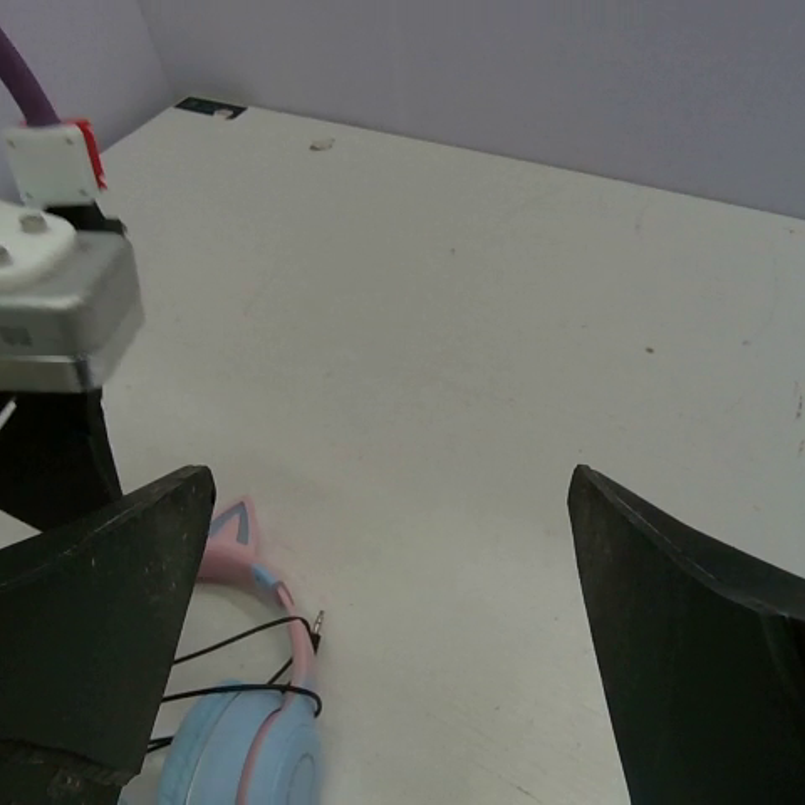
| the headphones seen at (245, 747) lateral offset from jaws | 6.9 centimeters to the left. |
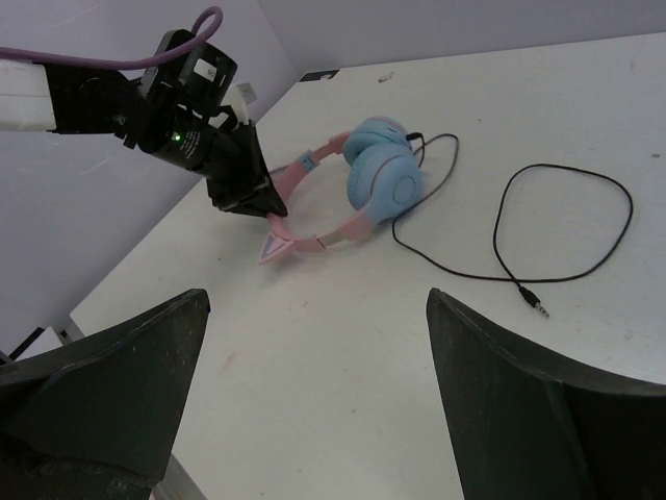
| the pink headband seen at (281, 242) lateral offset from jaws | 5.8 centimeters to the left. |
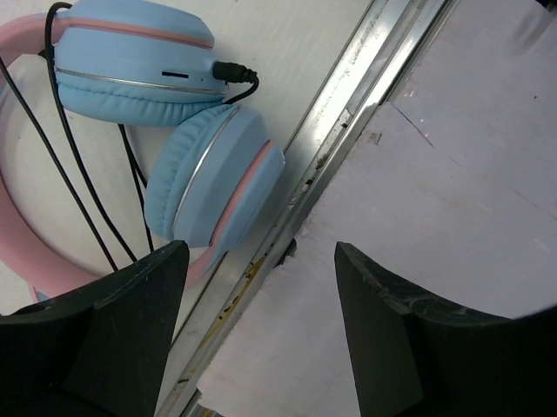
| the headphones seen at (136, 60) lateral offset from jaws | 5.3 centimeters to the left. |
